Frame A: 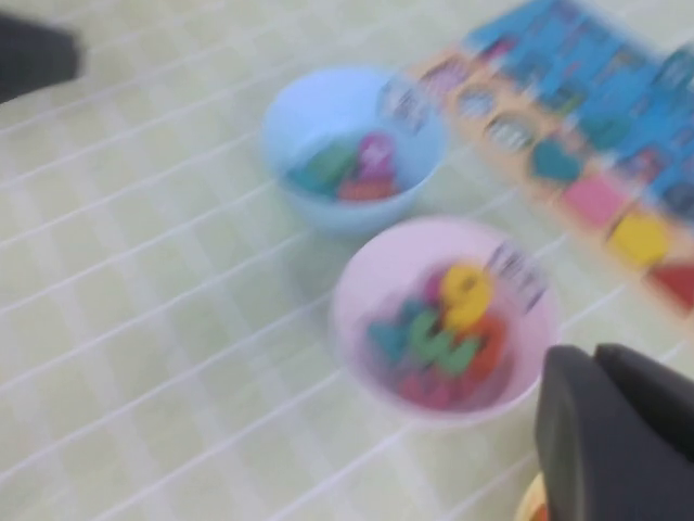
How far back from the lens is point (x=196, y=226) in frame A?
0.438 meters

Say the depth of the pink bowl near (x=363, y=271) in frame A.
0.388 meters

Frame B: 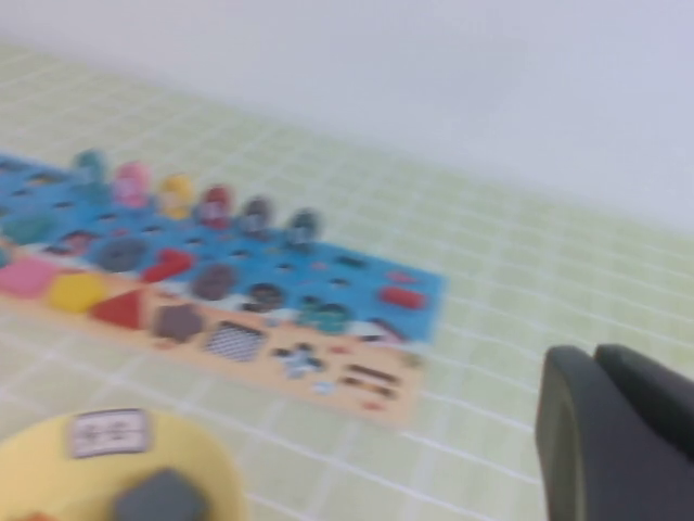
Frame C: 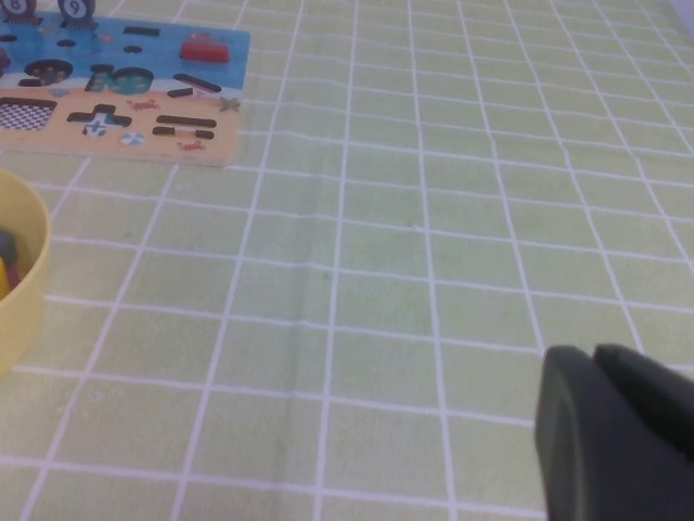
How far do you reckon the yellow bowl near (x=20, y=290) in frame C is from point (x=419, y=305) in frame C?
0.165 meters

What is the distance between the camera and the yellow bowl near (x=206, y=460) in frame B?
0.302 meters

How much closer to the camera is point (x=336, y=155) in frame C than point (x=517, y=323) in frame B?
0.106 meters

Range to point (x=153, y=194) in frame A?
0.452 meters

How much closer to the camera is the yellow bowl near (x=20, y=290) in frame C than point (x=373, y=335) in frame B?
0.225 meters

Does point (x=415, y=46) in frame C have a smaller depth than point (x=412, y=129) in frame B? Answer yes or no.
Yes

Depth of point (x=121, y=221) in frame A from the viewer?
0.438 meters

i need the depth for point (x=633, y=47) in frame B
0.595 meters

